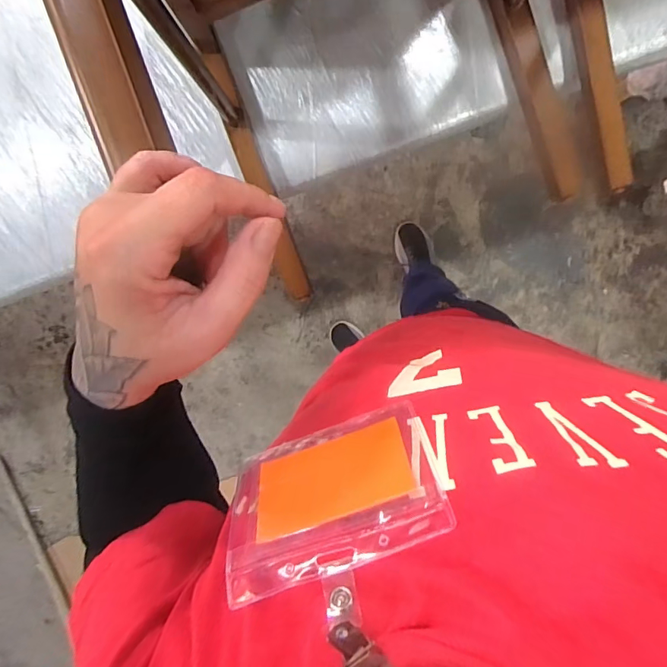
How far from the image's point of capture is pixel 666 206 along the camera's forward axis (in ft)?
4.50

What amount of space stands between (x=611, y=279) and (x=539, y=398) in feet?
4.58

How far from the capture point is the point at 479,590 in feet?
0.57

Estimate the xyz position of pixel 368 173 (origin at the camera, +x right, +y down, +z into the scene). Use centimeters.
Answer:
(10.1, -46.9, 137.7)

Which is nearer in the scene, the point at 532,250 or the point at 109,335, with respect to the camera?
the point at 109,335

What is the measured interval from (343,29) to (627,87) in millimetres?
871

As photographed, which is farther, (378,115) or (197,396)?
(197,396)

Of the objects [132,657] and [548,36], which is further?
[548,36]

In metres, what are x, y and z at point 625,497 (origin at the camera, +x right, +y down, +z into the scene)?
(0.112, 0.063, 0.180)

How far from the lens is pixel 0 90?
713 mm

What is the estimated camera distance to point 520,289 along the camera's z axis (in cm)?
142.7

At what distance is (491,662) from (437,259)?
52.78 inches

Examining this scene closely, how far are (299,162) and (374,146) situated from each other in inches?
4.58

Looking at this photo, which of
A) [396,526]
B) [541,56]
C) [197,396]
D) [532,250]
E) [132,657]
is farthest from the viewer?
[197,396]

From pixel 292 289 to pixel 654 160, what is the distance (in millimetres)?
1239

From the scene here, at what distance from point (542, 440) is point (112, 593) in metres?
0.28

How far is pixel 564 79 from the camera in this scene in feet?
2.27

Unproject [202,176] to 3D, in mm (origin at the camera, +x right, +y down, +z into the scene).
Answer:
(-53, -63, 190)

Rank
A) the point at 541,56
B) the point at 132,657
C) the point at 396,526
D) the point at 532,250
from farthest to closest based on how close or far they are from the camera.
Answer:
the point at 532,250, the point at 541,56, the point at 132,657, the point at 396,526

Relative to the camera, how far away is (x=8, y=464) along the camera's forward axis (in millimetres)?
1870

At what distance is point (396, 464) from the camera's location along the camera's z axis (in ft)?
0.74

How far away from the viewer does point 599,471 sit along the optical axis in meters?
0.19

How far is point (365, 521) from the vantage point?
204 mm
